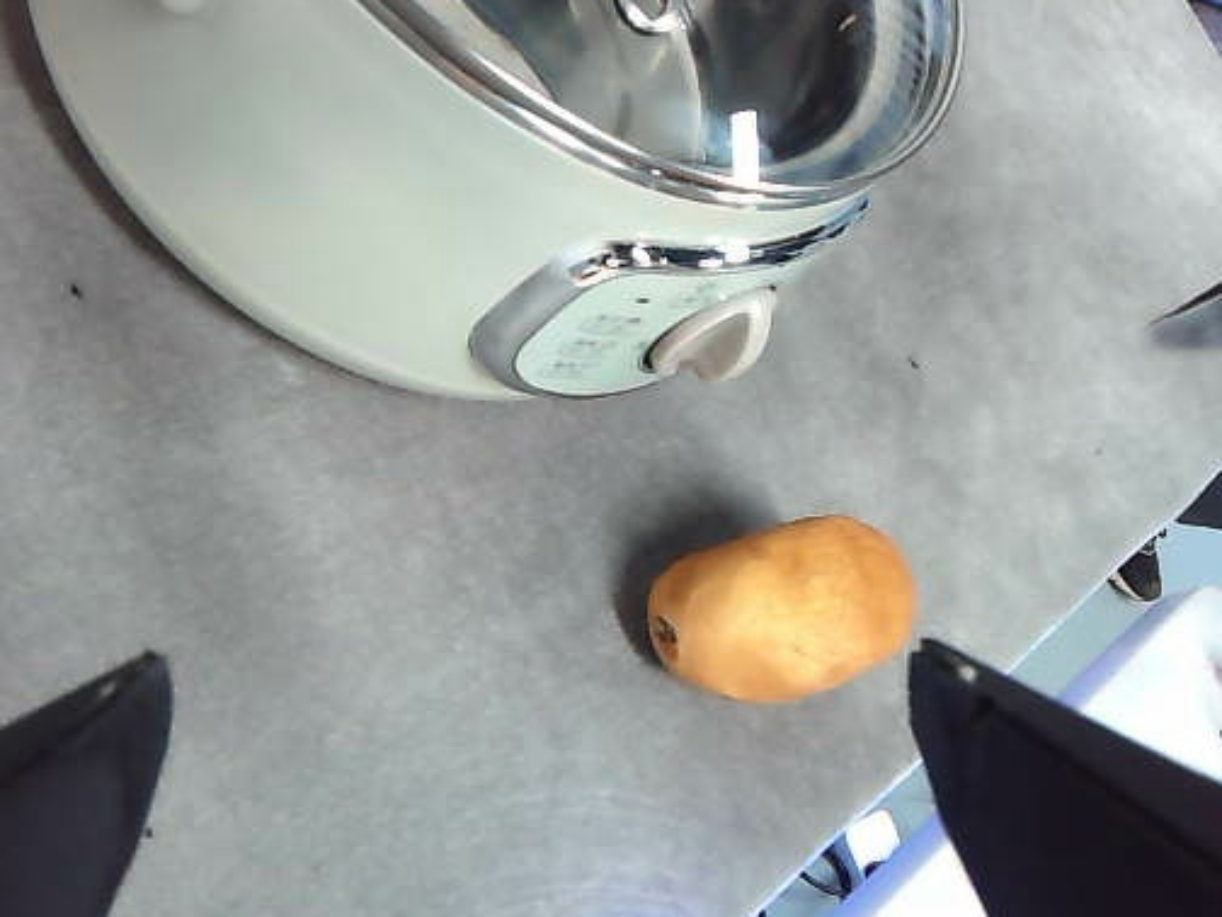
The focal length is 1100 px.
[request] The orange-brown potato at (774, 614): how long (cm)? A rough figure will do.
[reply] About 9 cm
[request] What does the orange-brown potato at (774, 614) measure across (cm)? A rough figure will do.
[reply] About 5 cm
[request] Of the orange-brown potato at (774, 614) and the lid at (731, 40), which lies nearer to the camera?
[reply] The orange-brown potato
